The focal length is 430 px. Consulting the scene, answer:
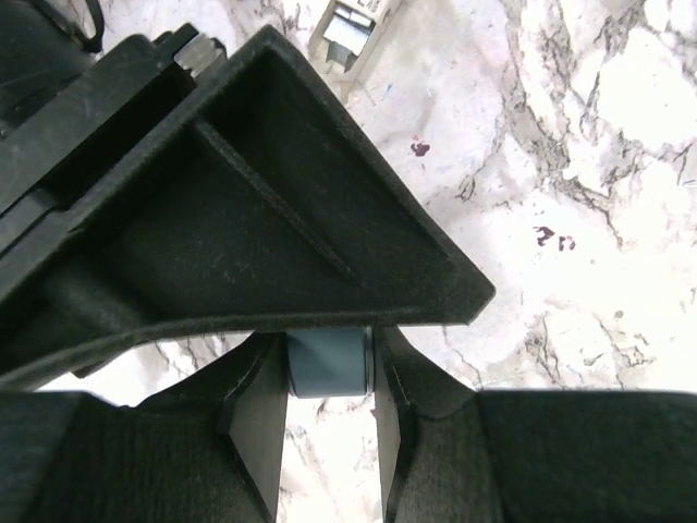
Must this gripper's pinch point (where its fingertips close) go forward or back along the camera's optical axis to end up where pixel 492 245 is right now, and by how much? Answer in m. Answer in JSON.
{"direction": "forward", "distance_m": 0.078}

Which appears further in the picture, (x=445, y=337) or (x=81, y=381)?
(x=81, y=381)

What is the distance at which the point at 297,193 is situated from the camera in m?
0.096

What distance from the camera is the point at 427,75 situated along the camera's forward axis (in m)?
0.226

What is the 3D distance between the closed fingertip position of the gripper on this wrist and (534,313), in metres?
0.128

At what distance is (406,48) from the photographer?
228 mm

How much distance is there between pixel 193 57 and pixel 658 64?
8.51 inches

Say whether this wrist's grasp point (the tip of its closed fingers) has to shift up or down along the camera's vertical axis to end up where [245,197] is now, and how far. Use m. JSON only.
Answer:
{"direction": "up", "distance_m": 0.034}

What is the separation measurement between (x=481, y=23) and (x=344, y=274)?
0.187 m

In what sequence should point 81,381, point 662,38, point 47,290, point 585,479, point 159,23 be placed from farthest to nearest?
point 81,381 > point 159,23 > point 662,38 > point 47,290 > point 585,479

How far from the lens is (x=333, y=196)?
9.8 cm

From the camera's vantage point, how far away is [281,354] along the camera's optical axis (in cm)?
11.6

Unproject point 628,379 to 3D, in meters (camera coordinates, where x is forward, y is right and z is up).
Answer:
(0.217, 0.142, -0.058)

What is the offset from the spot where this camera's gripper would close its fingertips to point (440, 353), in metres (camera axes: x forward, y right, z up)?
(0.090, 0.056, -0.030)

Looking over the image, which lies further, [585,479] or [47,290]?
[47,290]

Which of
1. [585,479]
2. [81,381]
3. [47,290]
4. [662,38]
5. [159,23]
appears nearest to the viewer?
[585,479]

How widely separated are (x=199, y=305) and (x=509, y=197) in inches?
7.09

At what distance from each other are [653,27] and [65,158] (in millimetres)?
247

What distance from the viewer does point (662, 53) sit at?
199 millimetres

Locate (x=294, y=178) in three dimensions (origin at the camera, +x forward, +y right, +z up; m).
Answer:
(0.096, -0.013, 0.020)

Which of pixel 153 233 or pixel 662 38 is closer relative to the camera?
pixel 153 233

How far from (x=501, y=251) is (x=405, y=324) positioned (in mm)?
142

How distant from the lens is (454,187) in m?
0.229

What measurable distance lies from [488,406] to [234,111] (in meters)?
0.077

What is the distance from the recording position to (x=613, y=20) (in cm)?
20.3

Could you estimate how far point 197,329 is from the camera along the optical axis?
3.40 inches

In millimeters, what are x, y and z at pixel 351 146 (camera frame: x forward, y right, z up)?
(93, 0, 26)
